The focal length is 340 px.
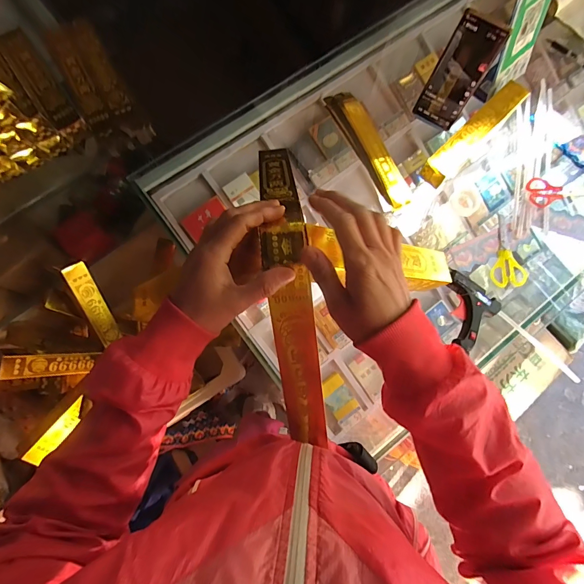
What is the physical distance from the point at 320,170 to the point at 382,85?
22.1 cm

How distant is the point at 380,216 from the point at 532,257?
658 millimetres

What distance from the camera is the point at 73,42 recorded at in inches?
23.94

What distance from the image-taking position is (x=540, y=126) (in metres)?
0.62

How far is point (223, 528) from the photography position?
0.717 feet

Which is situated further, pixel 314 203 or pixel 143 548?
pixel 314 203

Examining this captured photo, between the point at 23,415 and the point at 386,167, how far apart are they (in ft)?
3.07

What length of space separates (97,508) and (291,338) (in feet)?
0.73

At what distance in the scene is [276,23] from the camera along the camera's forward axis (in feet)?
4.51

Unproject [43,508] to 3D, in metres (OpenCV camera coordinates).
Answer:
(-0.205, 0.178, 0.283)

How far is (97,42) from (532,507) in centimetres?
87.6

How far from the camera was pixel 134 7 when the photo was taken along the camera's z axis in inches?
67.51

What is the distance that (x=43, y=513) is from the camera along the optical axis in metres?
0.28

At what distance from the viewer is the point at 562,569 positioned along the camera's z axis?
0.811 ft

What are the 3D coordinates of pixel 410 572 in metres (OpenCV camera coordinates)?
(0.072, 0.171, 0.210)

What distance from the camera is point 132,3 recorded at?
1704 millimetres

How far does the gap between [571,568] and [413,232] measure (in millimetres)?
556

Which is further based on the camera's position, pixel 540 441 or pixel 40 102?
pixel 540 441

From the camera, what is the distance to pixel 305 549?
0.21 m

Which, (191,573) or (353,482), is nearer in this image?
(191,573)

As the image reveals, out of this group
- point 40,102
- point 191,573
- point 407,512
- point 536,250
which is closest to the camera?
point 191,573

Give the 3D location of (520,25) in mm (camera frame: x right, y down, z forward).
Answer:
(356, -414, 535)

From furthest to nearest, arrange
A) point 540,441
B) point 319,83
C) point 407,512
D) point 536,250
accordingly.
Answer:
1. point 540,441
2. point 536,250
3. point 319,83
4. point 407,512
